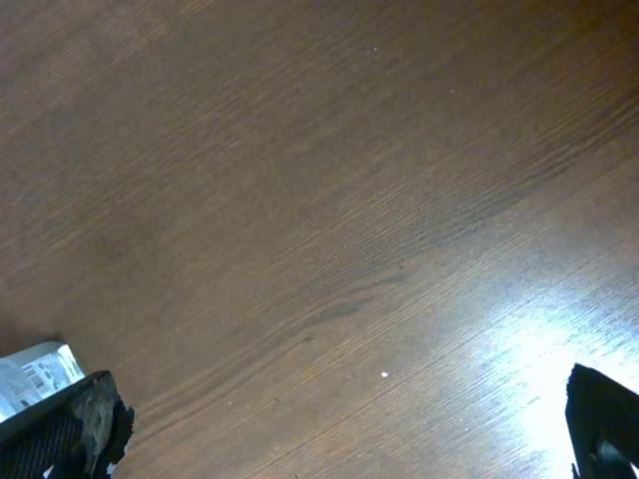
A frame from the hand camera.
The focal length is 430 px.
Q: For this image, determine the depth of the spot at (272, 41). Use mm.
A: 354 mm
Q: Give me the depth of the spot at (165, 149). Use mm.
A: 356 mm
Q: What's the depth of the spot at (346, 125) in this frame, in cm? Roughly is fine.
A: 36 cm
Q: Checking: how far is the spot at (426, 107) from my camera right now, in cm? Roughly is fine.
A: 36 cm
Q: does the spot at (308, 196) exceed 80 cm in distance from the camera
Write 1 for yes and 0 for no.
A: 0
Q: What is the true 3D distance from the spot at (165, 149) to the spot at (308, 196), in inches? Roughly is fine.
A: 5 in
